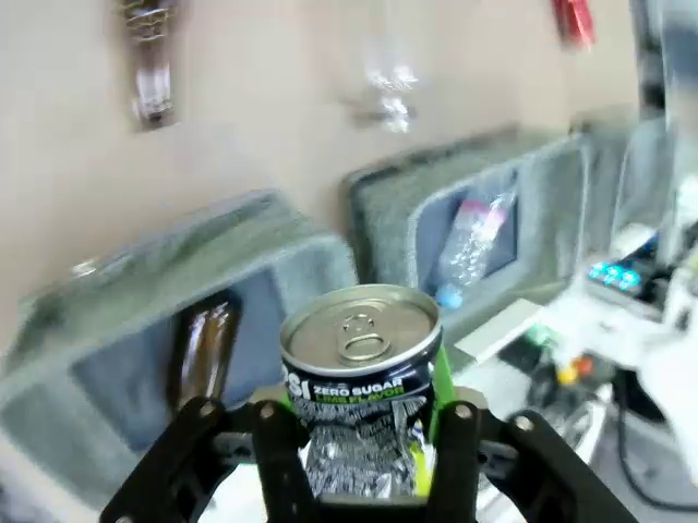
How long would a straight line from the spot at pixel (407,44) to the spot at pixel (95,67) be (millimeters)? Format: JSON
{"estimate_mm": 296}
How long would a straight line from the spot at pixel (300,226) to the spot at pixel (65,104) be (millimeters)? Format: JSON
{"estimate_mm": 219}
How long would a straight line from the spot at pixel (313,265) to the spot at pixel (178,177) be (millimeters)? Format: JSON
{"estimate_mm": 136}
Please tell me the depth of the spot at pixel (300,226) as seen from the camera. [millimeters] Format: JSON
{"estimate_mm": 283}
